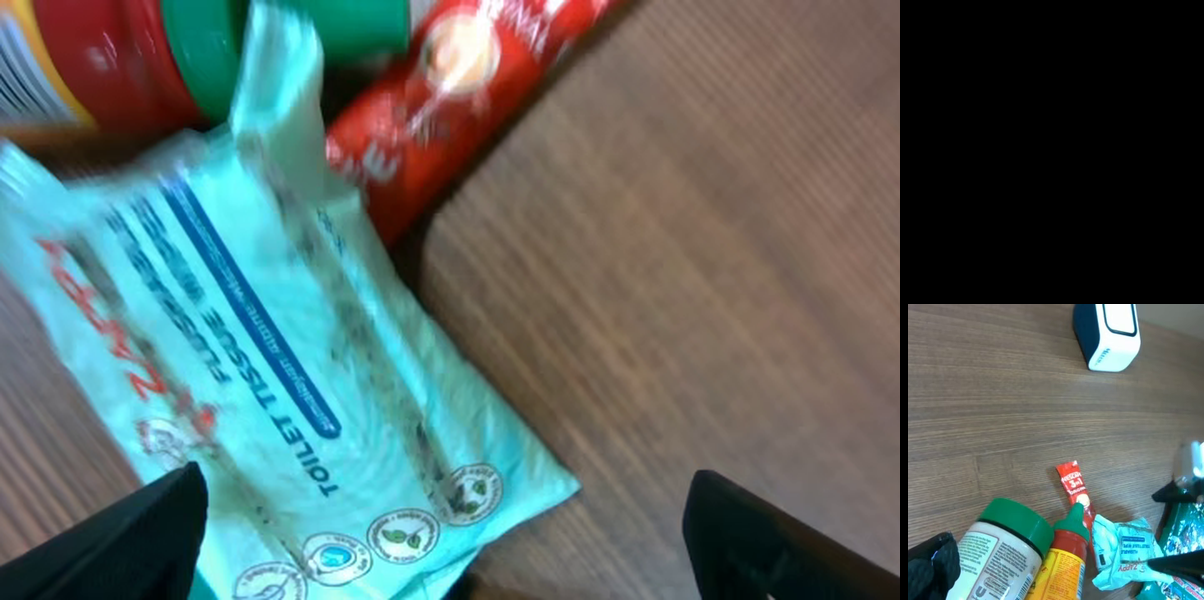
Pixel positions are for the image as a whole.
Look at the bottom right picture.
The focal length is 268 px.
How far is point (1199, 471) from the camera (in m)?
0.225
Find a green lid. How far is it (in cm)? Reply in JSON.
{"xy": [1018, 523], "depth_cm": 20.6}
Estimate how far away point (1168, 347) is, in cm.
61.1
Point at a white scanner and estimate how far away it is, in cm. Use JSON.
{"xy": [1106, 333], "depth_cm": 38.2}
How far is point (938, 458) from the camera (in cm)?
25.4
